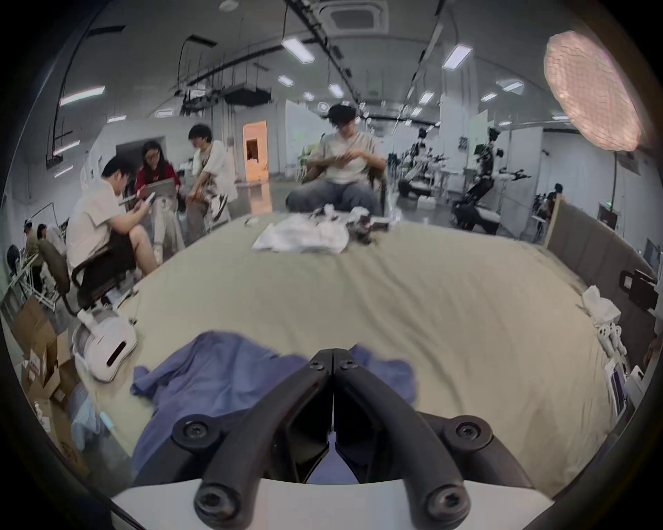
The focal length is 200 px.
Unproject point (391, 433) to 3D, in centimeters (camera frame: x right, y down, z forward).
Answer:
(1.9, 5.4, 4.5)

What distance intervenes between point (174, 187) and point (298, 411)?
189.7 centimetres

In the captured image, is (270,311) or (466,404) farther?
(270,311)

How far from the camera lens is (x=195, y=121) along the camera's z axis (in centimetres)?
433.9

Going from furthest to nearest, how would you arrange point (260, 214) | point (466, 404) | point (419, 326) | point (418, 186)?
point (418, 186), point (260, 214), point (419, 326), point (466, 404)

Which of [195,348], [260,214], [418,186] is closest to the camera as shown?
[195,348]

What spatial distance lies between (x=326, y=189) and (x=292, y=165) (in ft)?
19.496

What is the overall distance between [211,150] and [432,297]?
1971 mm

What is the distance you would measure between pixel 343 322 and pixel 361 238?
427mm

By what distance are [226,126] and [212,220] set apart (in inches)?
264.83

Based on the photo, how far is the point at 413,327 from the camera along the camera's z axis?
37.3 centimetres

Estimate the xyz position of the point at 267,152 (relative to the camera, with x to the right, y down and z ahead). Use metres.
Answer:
(-2.328, -4.081, 6.081)

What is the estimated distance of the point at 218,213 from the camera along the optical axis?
1.412 meters

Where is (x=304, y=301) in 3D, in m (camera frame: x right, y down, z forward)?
(-0.064, 0.083, 0.446)

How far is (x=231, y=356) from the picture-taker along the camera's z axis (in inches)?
11.65

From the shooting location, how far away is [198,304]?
1.380 feet

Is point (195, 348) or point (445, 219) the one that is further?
point (445, 219)

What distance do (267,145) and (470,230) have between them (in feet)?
22.300

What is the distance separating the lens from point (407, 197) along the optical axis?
3.695m

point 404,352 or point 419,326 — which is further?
point 419,326

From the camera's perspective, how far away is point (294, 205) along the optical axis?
1.090m

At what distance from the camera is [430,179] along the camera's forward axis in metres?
3.719

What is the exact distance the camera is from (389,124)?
5.624 metres
